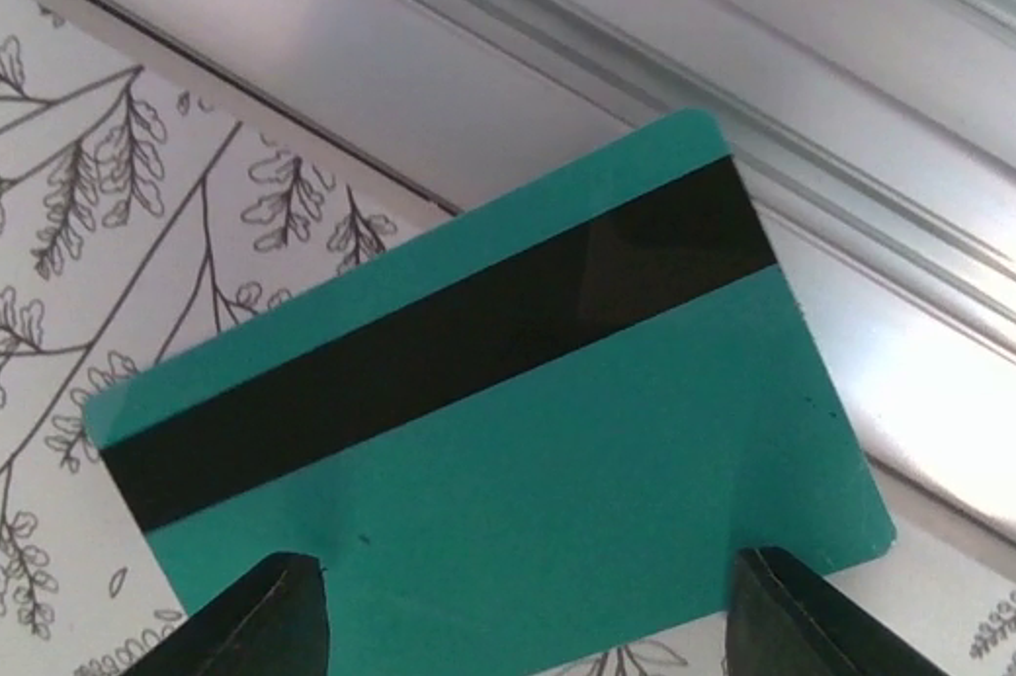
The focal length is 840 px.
Q: If you measured the teal credit card with a tape, what would you get along its longest side (cm)? Roughly is fine.
A: 8 centimetres
Q: Teleop here, how wide is the teal credit card so I can set the jaws (cm)? Roughly is fine.
A: 5 centimetres
Q: At what distance from the camera does the teal credit card appear (cm)? Roughly is fine.
A: 9 centimetres
